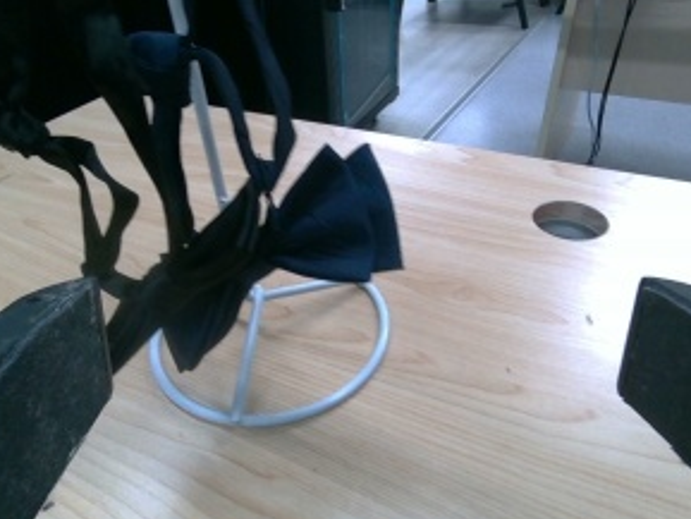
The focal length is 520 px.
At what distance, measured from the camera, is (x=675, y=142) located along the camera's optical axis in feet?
5.872

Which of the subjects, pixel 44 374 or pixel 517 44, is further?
pixel 517 44

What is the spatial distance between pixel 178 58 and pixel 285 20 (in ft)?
4.331

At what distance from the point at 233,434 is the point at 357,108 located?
1.659 metres

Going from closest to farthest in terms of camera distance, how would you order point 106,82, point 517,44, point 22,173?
point 106,82 → point 22,173 → point 517,44

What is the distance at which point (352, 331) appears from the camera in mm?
294

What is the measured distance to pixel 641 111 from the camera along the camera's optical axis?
1.989 metres

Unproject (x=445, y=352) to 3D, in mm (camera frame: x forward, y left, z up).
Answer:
(279, -53, -50)

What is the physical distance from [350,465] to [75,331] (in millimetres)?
177

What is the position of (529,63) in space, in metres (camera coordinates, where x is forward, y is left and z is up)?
(2.437, -0.843, 0.902)

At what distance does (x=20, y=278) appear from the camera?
34.7 centimetres

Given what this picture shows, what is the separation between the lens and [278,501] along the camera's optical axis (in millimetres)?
219

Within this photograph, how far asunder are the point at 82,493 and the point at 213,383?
0.077 m

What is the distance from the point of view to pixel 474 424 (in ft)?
0.803

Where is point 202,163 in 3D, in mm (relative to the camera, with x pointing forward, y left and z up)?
(464, 130, 86)

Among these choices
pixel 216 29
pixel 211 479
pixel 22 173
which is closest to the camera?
pixel 211 479

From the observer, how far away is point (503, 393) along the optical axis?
0.258 meters

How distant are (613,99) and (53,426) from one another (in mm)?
2367

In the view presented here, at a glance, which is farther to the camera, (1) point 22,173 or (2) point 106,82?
(1) point 22,173

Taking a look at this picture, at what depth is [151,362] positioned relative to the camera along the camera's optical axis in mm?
278

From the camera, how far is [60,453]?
73 mm

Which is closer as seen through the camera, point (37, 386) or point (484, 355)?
point (37, 386)

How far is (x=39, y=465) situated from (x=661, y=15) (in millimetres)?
1443
